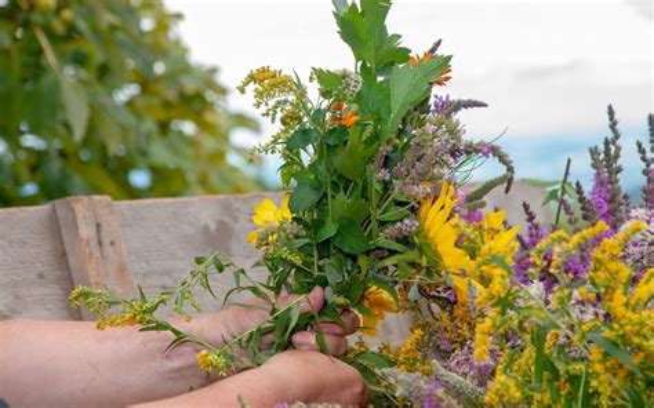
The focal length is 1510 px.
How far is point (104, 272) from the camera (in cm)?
192.9
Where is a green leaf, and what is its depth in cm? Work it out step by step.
Pixel: (411, 87)
Opposite edges: (385, 133), (436, 57)
Apparent span = √((436 − 385)² + (133 − 57)²) = 92 px
True span ≈ 8.5 cm
Depth = focal length × true span / apparent span = 1510 × 8.5 / 92 = 139.5 cm
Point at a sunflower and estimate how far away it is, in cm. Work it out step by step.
Pixel: (446, 237)
Opposite edges: (433, 197), (465, 301)
Apparent span = √((465 − 433)² + (301 − 197)²) = 109 px
True span ≈ 10.0 cm
Depth = focal length × true span / apparent span = 1510 × 10.0 / 109 = 138.5 cm
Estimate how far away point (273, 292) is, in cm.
147.1
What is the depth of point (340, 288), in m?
1.440
